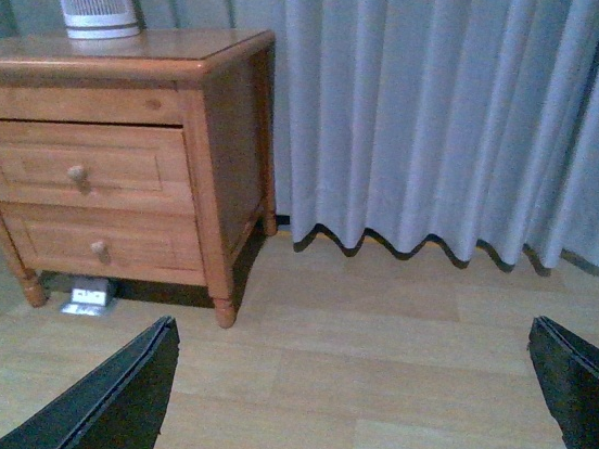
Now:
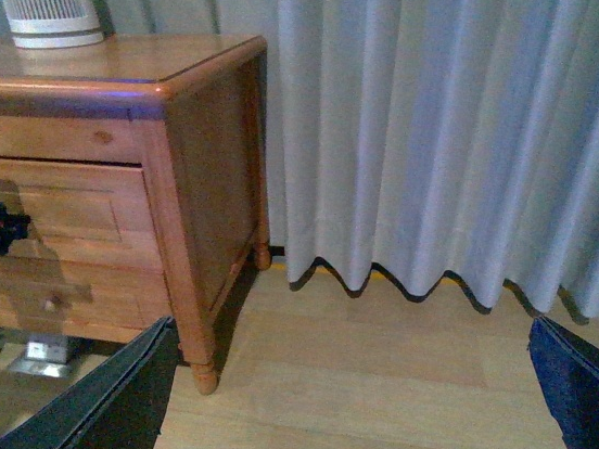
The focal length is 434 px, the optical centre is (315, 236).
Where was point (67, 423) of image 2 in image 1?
on the gripper
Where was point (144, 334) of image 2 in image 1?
on the gripper
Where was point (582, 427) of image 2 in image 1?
on the gripper
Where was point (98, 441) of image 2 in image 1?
on the gripper
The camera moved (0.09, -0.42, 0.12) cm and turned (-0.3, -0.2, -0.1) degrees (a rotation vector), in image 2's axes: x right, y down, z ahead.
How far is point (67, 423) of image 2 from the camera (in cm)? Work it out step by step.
In image 1: it moves with the camera, so can't triangulate
Depth by eye ≈ 6.7 cm
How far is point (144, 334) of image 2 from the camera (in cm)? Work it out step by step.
In image 1: it moves with the camera, so can't triangulate
Depth by eye ≈ 9.1 cm
